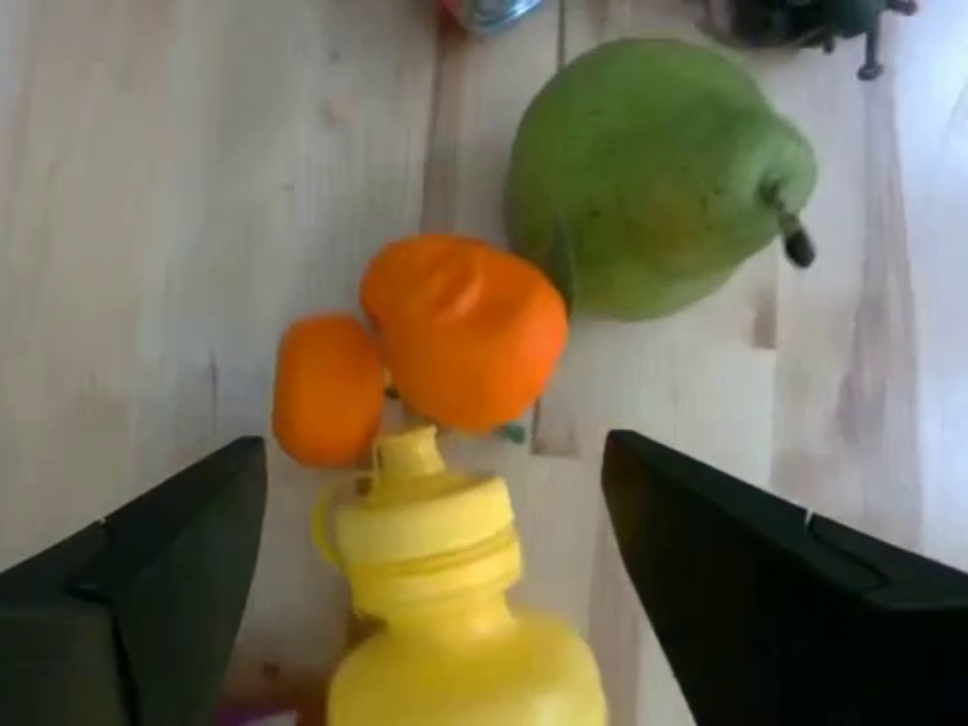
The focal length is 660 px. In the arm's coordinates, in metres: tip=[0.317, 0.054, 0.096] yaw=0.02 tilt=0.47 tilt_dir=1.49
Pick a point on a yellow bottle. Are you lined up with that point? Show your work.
Yellow bottle: pixel (452, 606)
Spot straight below the gripper: (417, 457)
Offset right in the picture ≈ 0.007 m
Offset up in the picture ≈ -0.034 m
Picture right, in the arm's axes = (cos(yaw), sin(yaw)) = (cos(0.02), sin(0.02)) = (1.000, 0.020)
Picture up, in the arm's axes = (-sin(yaw), cos(yaw)) = (-0.020, 1.000)
Move = offset right × picture right + offset up × picture up = 0.007 × (1.000, 0.020) + (-0.034) × (-0.020, 1.000) = (0.008, -0.034) m
Target = tip + move = (0.317, 0.054) + (0.008, -0.034) = (0.325, 0.020) m
Distance to move = √(0.008² + (-0.034)²) = 0.035 m
Lined up (within 0.02 m)? 0.035 ≥ 0.02, so no
